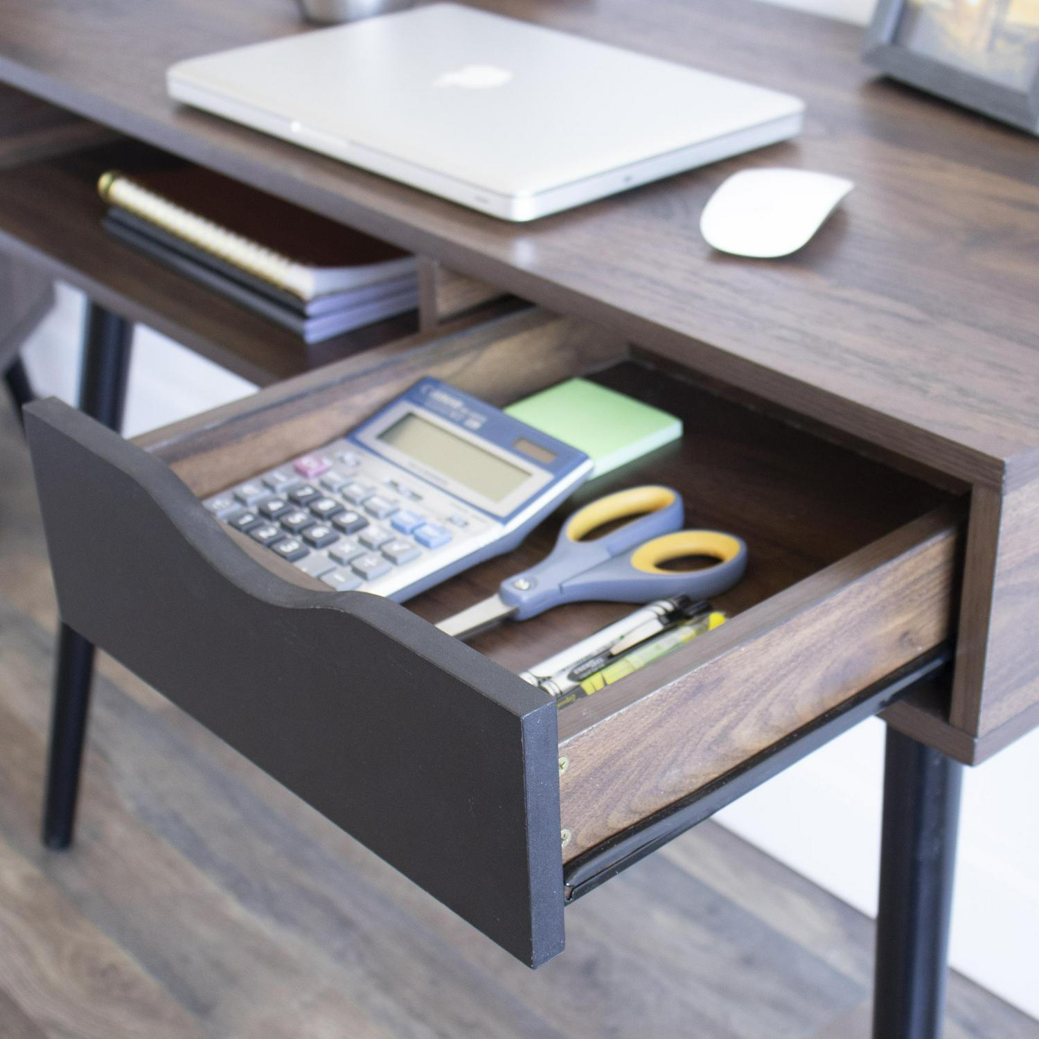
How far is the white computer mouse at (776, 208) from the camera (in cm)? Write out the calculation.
Edge pixels: (702, 211), (833, 211)
True size parallel to the image plane ≈ 7.1 cm
Size in pixels = 833 − 702 = 131 px
Focal length ≈ 1370 px
Distance from the camera = focal length × true size ÷ size in pixels = 1370 × 7.1 ÷ 131 = 74.3 cm
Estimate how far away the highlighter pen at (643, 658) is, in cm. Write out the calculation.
Edge pixels: (579, 689), (722, 613)
True size parallel to the image plane ≈ 7.6 cm
Size in pixels = √((722 − 579)² + (689 − 613)²) = 162 px
Distance from the camera = focal length × true size ÷ size in pixels = 1370 × 7.6 ÷ 162 = 64.3 cm
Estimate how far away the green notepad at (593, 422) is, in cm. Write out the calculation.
Edge pixels: (505, 409), (681, 434)
True size parallel to the image plane ≈ 10.9 cm
Size in pixels = √((681 − 505)² + (434 − 409)²) = 178 px
Distance from the camera = focal length × true size ÷ size in pixels = 1370 × 10.9 ÷ 178 = 83.9 cm
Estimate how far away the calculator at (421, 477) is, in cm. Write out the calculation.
Edge pixels: (205, 506), (590, 460)
True size parallel to the image plane ≈ 20.3 cm
Size in pixels = √((590 − 205)² + (506 − 460)²) = 388 px
Distance from the camera = focal length × true size ÷ size in pixels = 1370 × 20.3 ÷ 388 = 71.7 cm
